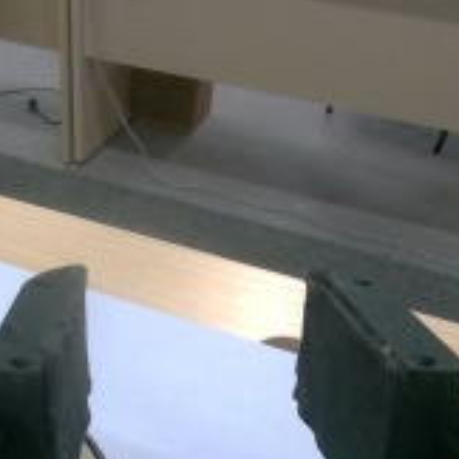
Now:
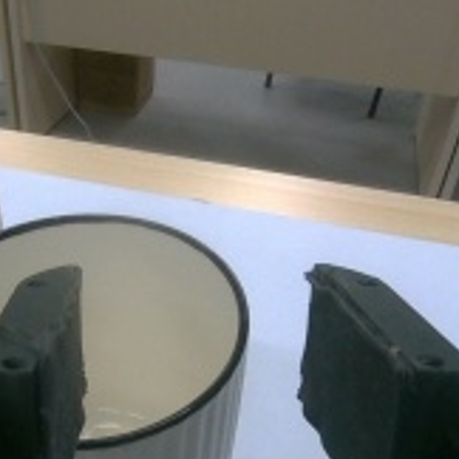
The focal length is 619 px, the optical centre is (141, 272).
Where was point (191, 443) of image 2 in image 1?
out of view
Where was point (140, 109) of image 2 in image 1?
[195, 128]
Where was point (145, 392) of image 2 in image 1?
out of view
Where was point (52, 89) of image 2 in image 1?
[108, 104]
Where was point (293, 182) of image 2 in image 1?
hidden
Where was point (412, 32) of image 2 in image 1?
out of view
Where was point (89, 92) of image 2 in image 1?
[144, 107]
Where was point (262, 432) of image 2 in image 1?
out of view
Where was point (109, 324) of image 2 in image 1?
out of view
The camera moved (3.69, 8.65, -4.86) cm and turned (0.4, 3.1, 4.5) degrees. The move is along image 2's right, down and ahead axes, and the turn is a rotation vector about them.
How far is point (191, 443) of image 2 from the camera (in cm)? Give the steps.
Match in image 1: out of view, so can't triangulate
Estimated depth ~ 14.1 cm
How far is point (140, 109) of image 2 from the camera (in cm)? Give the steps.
Match in image 1: (195, 128)
Lens distortion: small
With the camera's turn undone = (195, 128) rotated by (-0.4, -3.1, -4.5) degrees = (150, 130)
Disparity in y = 130 - 109 = 21 px
Pixels from centre = 130 - 272 = -142 px
Depth = (focal length * move down - pixels from centre * move ahead) / disparity = (619 * 8.65 - (-142) * (-4.86)) / 21 = (5354.35 - 690.12) / 21 = 4664.23 / 21 = 222.1 cm
